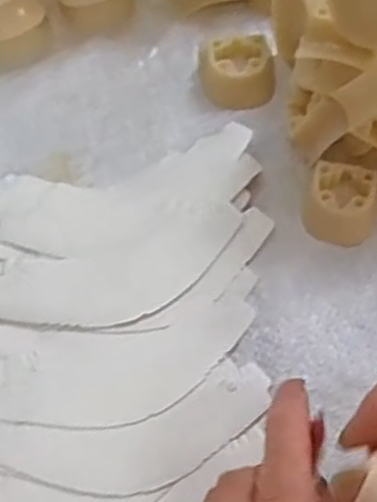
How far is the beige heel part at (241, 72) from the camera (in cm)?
38.3
